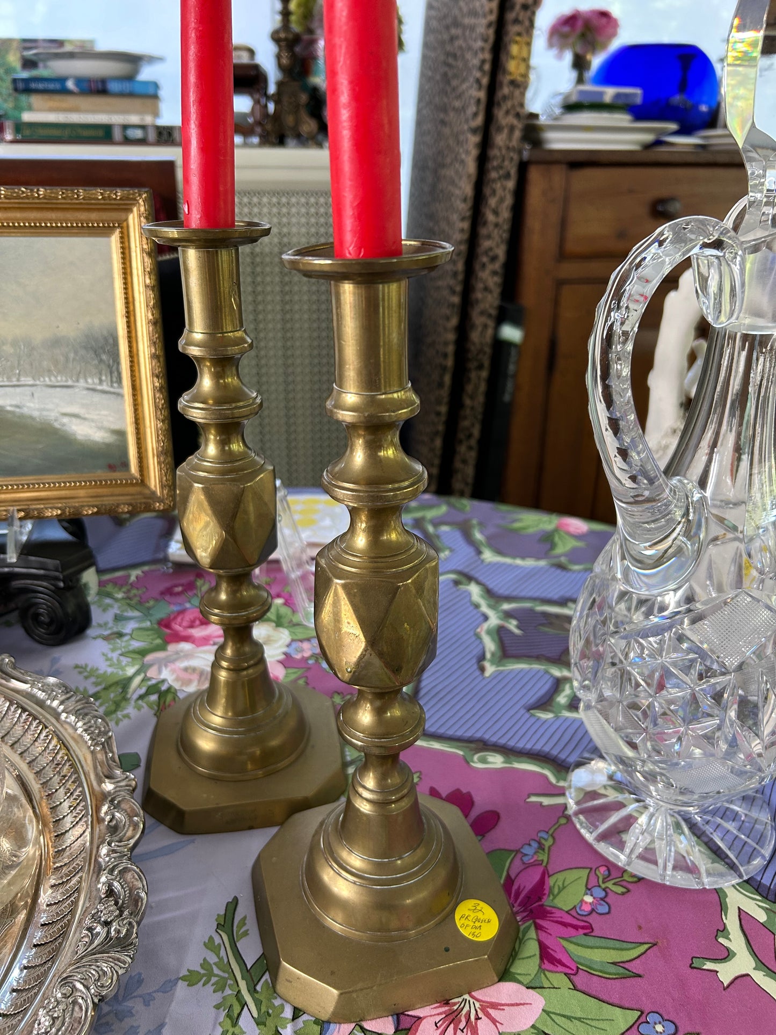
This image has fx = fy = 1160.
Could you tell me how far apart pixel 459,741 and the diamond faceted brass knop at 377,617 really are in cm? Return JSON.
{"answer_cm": 23.3}
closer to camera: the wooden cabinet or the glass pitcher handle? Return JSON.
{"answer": "glass pitcher handle"}
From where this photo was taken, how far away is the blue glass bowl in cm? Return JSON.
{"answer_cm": 170.3}
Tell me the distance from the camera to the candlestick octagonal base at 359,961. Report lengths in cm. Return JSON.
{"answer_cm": 46.3}
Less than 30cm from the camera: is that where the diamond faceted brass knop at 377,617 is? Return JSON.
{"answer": false}
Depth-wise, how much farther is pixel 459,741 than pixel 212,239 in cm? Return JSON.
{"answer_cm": 14.4}
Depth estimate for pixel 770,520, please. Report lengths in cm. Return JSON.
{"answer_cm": 50.6}
